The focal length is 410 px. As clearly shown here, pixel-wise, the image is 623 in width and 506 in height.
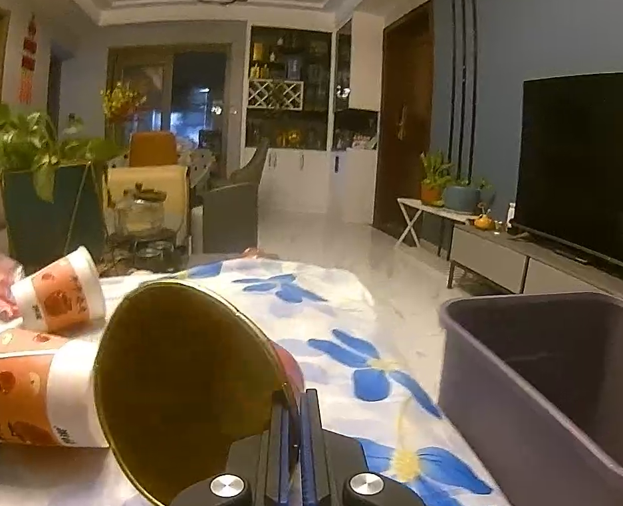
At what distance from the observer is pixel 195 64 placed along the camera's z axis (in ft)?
15.01

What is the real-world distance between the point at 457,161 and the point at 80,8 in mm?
4051

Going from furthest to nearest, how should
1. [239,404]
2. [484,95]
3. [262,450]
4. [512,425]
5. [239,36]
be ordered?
[239,36]
[484,95]
[512,425]
[239,404]
[262,450]

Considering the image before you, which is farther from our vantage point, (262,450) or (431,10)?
(431,10)

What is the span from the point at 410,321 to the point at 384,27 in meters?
3.76

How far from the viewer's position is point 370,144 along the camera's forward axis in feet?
15.08

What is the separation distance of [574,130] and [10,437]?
2.16 meters

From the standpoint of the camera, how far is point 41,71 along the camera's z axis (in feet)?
11.04

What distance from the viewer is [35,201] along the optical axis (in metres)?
0.51

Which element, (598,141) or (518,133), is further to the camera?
(518,133)

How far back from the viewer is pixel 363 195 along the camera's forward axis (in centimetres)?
465.6

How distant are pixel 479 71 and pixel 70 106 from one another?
4.55m

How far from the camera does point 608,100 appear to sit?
1.39 m

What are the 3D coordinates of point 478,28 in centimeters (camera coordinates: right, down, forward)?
(122.0, -168.0, 253.2)

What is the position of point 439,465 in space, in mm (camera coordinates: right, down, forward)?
(67, 106, 183)

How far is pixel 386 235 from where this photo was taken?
391.6 cm

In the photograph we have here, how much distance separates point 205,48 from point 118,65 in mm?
1105

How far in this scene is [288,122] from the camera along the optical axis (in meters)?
4.90

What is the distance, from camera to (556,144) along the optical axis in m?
1.77

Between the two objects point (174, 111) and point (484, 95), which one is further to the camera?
point (174, 111)

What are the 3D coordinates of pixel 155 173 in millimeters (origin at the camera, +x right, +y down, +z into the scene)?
(-805, -431, 2030)

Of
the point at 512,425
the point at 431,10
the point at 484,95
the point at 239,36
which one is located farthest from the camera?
the point at 239,36

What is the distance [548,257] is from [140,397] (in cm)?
191.6
